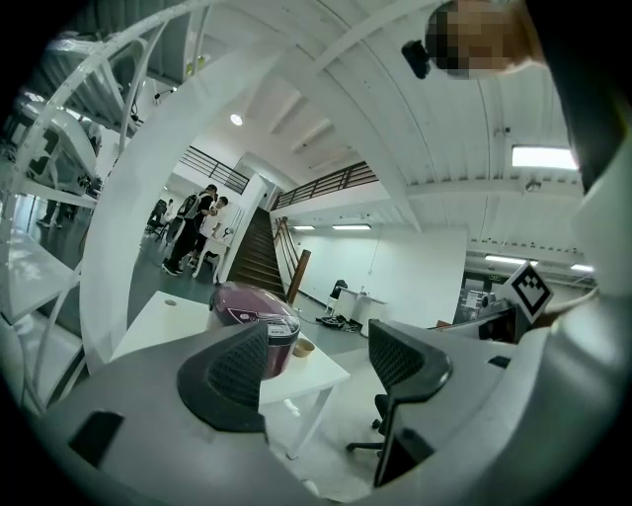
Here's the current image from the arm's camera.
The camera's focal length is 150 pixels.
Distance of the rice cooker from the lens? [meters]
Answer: 0.36 meters
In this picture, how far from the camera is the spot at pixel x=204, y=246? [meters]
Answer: 2.24 meters
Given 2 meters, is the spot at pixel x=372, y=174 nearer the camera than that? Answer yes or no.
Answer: no
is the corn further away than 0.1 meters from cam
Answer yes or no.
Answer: I can't tell, because I don't see any corn.
